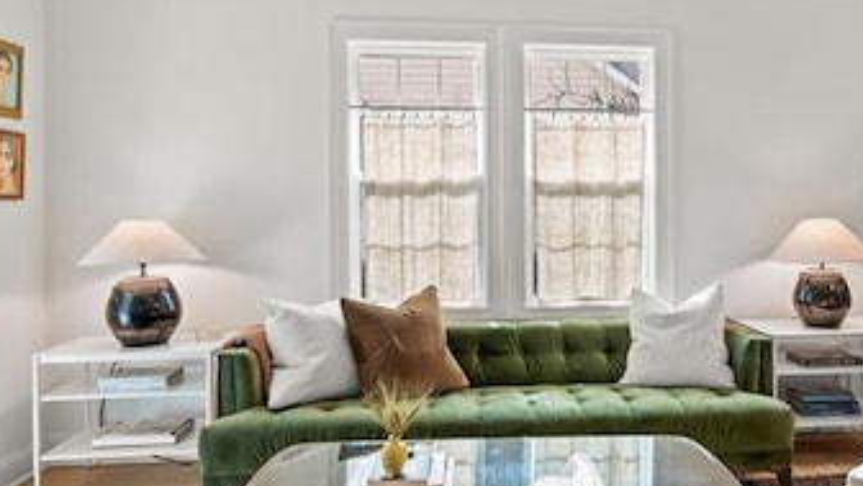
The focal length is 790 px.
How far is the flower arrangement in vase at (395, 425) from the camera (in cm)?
218.2
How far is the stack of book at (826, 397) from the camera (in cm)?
386.3
